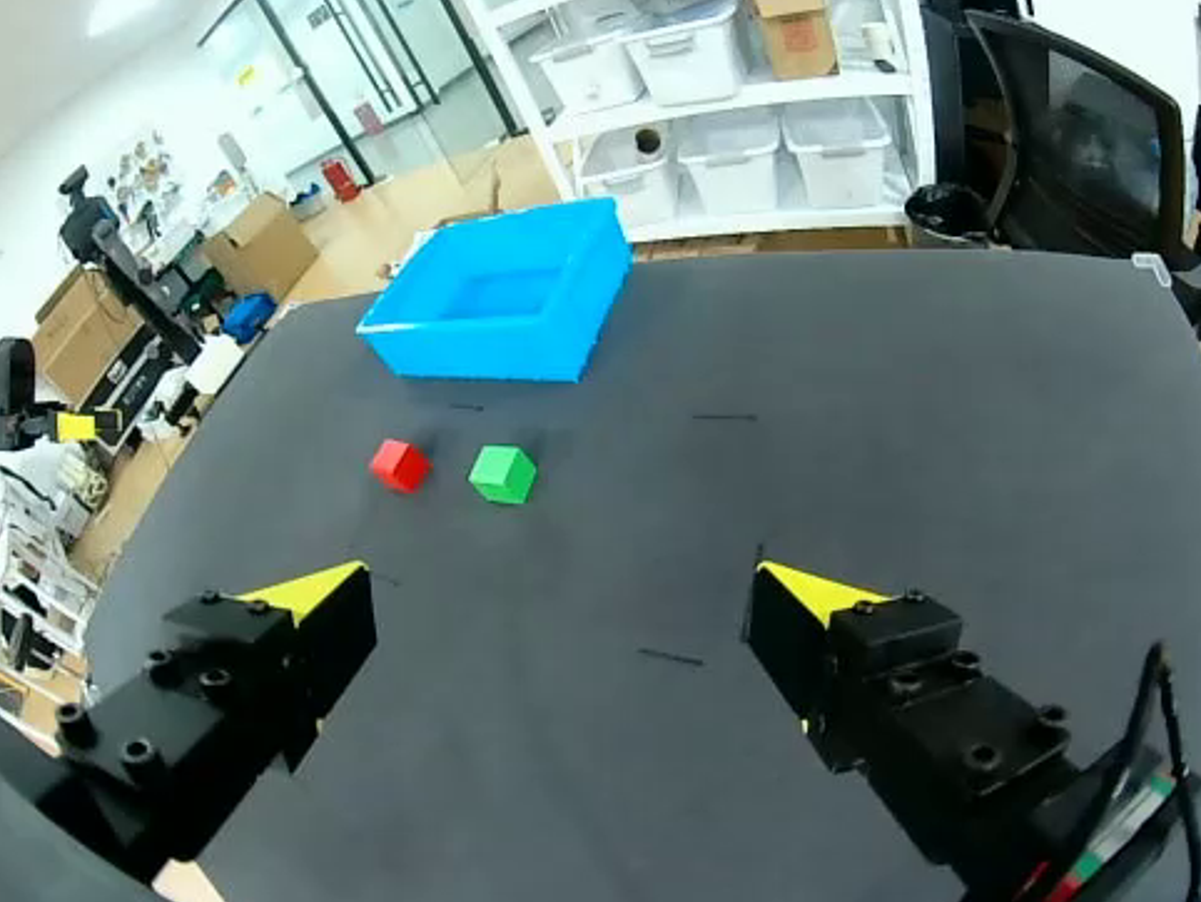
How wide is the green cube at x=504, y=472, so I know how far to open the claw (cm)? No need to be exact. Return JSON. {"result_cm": 4}
